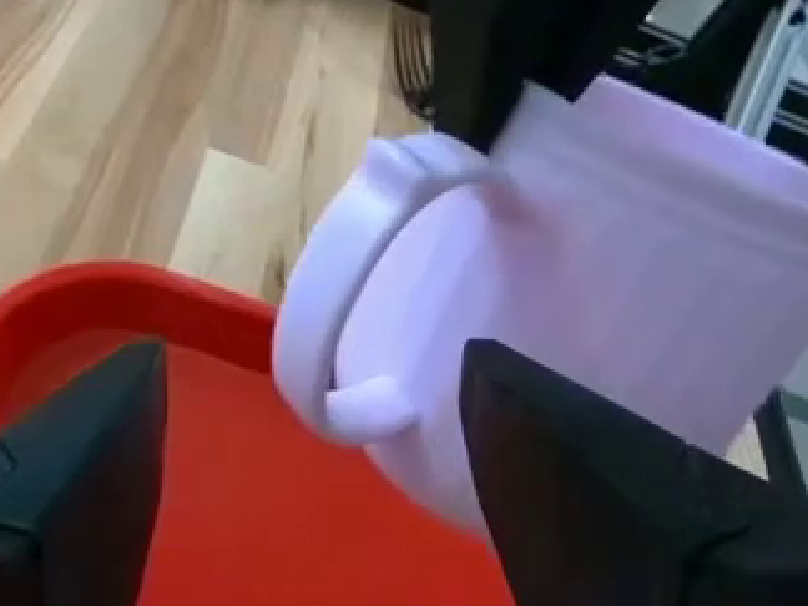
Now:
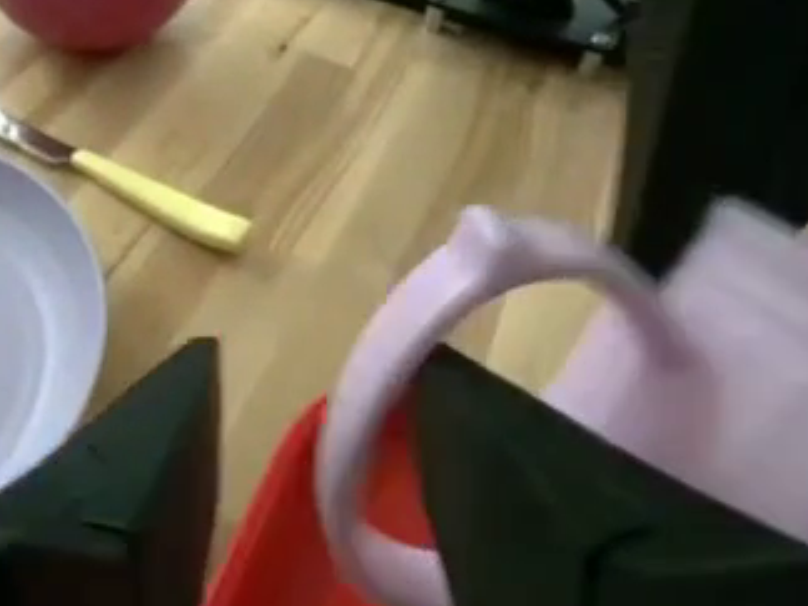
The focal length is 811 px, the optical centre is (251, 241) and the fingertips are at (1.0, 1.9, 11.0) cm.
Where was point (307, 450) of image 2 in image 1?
[5, 327]
